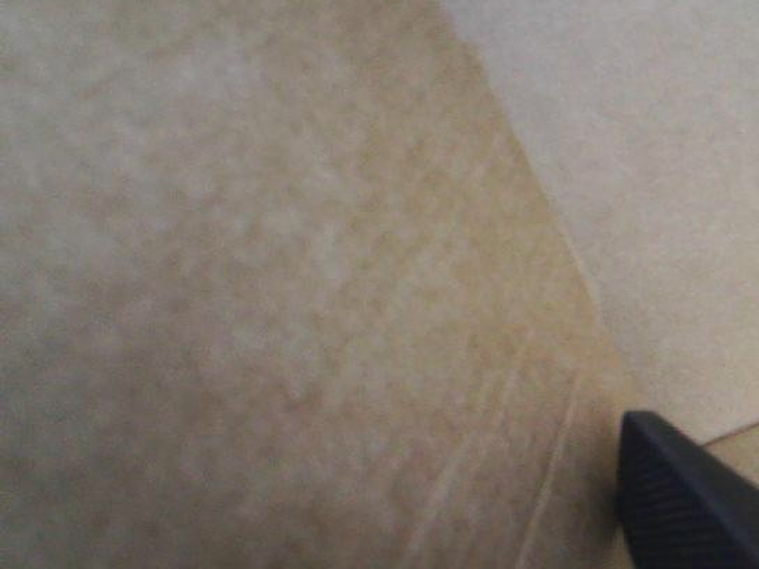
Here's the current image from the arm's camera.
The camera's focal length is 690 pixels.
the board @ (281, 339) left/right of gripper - Left
